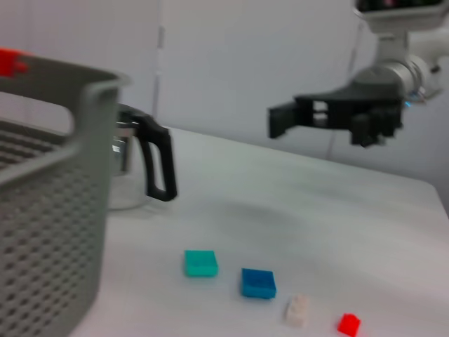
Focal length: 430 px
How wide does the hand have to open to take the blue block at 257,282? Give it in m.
0.032 m wide.

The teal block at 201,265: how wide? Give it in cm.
Something like 3.2 cm.

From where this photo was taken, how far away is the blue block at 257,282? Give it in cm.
Looks like 41.1 cm.

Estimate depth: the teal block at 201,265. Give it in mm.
Maybe 427 mm.

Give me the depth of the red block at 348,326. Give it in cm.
Close to 37.5 cm.

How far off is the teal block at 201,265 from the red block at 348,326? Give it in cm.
That's roughly 14.6 cm.

